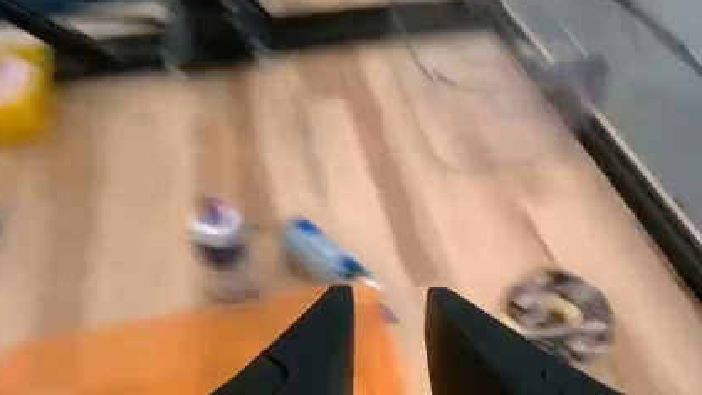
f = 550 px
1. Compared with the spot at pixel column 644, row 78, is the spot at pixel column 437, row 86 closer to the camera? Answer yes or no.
yes
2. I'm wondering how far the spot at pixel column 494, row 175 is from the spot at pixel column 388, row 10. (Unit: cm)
around 32.8 centimetres
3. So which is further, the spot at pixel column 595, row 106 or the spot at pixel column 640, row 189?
the spot at pixel column 595, row 106
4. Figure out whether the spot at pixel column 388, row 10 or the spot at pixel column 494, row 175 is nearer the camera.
the spot at pixel column 494, row 175
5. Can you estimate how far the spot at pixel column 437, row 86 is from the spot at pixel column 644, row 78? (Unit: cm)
around 192.8 centimetres
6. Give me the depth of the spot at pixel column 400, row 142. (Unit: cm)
around 58.4 centimetres
